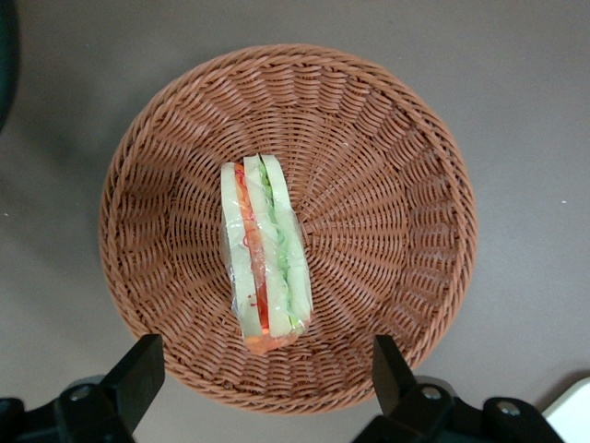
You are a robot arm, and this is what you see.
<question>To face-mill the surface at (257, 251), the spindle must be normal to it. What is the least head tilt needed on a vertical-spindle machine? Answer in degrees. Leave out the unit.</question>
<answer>44</answer>
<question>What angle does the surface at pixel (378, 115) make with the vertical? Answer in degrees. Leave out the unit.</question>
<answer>30</answer>
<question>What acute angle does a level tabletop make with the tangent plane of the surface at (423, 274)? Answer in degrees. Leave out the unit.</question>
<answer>62</answer>
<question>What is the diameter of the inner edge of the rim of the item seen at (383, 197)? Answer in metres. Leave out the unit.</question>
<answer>0.272</answer>
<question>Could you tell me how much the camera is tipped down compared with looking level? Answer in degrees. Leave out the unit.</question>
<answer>82</answer>
